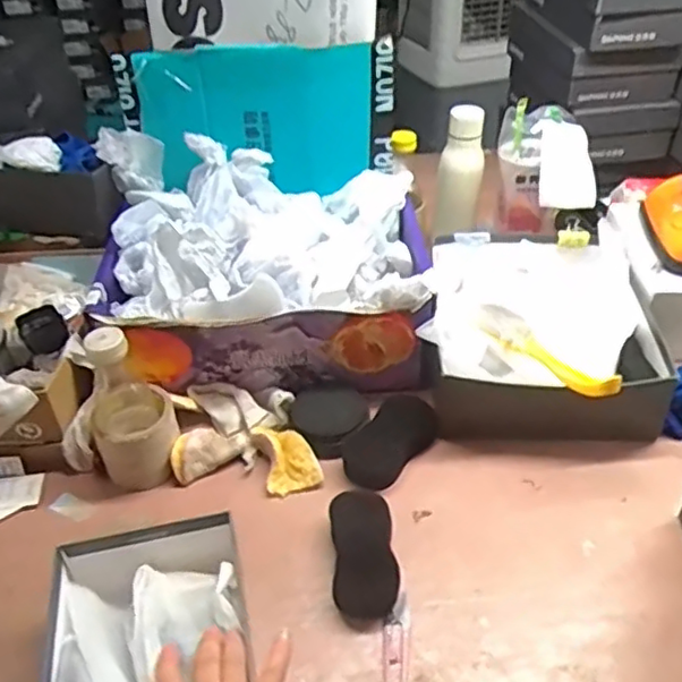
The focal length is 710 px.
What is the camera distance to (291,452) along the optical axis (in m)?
0.78

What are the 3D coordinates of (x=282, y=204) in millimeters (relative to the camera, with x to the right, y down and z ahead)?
(-75, -175, 907)

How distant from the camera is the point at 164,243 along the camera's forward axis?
2.636 ft

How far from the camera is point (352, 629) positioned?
25.47 inches

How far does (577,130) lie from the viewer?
39.19 inches

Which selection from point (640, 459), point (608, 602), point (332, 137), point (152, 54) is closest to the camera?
point (608, 602)

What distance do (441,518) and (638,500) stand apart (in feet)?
0.68

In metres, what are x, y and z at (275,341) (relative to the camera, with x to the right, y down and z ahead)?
(-0.075, 0.001, 0.810)

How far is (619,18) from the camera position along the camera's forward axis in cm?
102.3

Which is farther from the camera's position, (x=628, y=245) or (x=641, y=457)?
(x=628, y=245)

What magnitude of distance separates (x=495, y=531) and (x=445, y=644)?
0.445 ft

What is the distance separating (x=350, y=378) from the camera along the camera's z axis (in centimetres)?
87.0

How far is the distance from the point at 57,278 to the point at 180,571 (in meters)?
0.48

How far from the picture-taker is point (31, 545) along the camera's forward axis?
2.362ft

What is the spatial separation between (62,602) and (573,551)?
0.48 m

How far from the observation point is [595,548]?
703 millimetres

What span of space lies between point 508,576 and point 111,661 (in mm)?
368

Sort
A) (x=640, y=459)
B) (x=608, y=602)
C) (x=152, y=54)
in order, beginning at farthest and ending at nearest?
(x=152, y=54), (x=640, y=459), (x=608, y=602)

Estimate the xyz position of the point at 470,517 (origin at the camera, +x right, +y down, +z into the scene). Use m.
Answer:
(0.136, 0.185, 0.743)

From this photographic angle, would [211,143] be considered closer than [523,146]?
Yes

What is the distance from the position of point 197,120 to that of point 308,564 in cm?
57.3

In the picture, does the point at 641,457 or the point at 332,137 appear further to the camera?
the point at 332,137

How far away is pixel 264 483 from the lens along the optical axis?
77.6 centimetres
